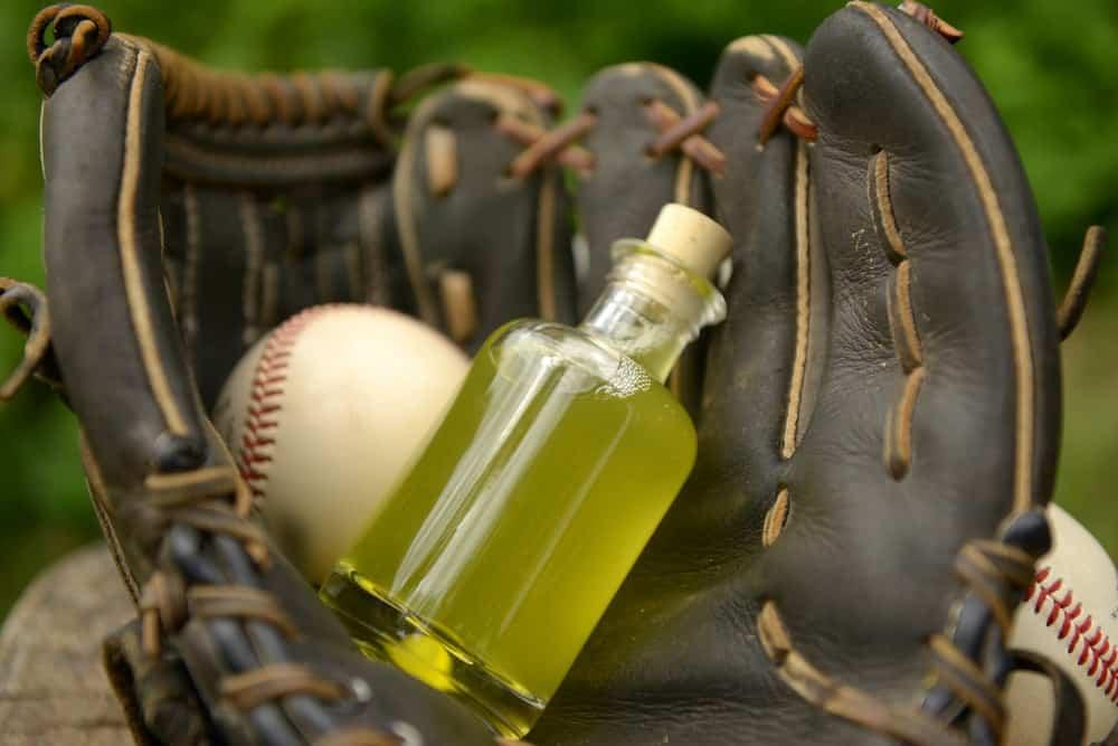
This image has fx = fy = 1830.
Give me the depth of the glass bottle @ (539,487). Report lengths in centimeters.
44.1 cm
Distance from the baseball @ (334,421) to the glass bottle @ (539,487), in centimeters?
7.2 cm
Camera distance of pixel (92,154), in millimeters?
421 mm
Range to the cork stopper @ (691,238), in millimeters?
459 mm
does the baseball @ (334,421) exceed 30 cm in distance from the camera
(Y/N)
Y
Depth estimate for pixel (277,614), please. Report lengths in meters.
0.381 m
